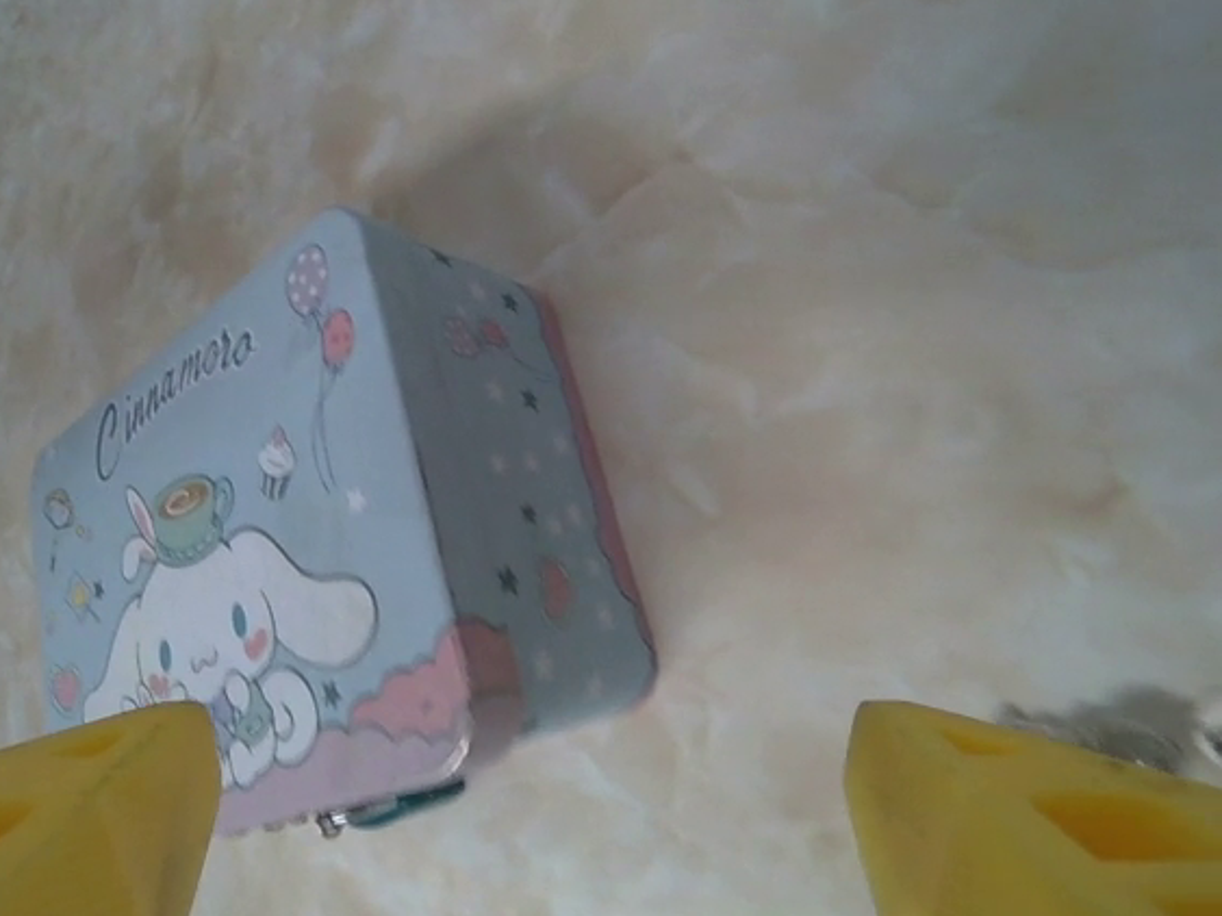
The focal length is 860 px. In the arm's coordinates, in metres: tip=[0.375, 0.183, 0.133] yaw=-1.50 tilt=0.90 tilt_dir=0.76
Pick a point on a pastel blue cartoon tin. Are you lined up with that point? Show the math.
Pastel blue cartoon tin: pixel (333, 543)
Going straight down, the gripper lands at: (873, 665)
Offset right in the picture ≈ -0.088 m
Offset up in the picture ≈ 0.026 m
Picture right, in the arm's axes = (cos(yaw), sin(yaw)) = (cos(-1.50), sin(-1.50)) = (0.071, -0.997)
Picture up, in the arm's axes = (-sin(yaw), cos(yaw)) = (0.997, 0.071)
Move = offset right × picture right + offset up × picture up = -0.088 × (0.071, -0.997) + 0.026 × (0.997, 0.071) = (0.020, 0.090) m
Target = tip + move = (0.375, 0.183) + (0.020, 0.090) = (0.395, 0.273) m
Distance to move = √(0.020² + 0.090²) = 0.092 m
Lined up (within 0.02 m)? 0.092 ≥ 0.02, so no
